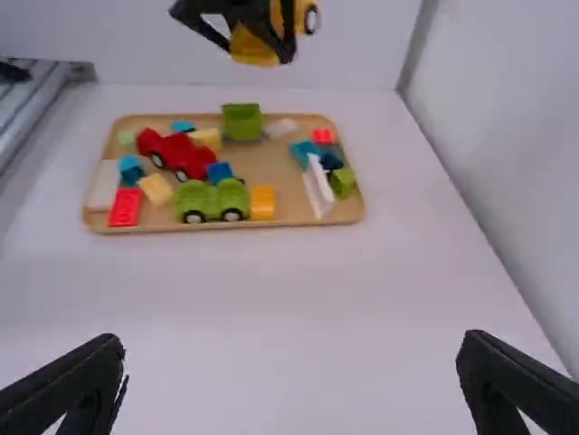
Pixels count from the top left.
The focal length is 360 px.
1. Please give distance of the wooden tray seen at x=298, y=216 from the yellow chassis seen at x=255, y=46. Answer in a sentence.
I'd say 23.0 cm.
2. Please give distance of the surface at x=488, y=199 from the green block seen at x=242, y=121. Answer in a sentence.
I'd say 40.0 cm.
3. Please give distance of the red car seen at x=175, y=154 from the orange block seen at x=262, y=203. Answer in a sentence.
I'd say 15.1 cm.
4. Please give distance of the surface at x=521, y=343 from the surface at x=517, y=284. Answer in a sentence.
I'd say 10.5 cm.
5. Please give distance of the surface at x=333, y=182 from the surface at x=441, y=243. Answer in a sentence.
I'd say 17.2 cm.
6. Please give distance of the surface at x=365, y=22 from the surface at x=242, y=379. Answer in a sentence.
I'd say 66.0 cm.
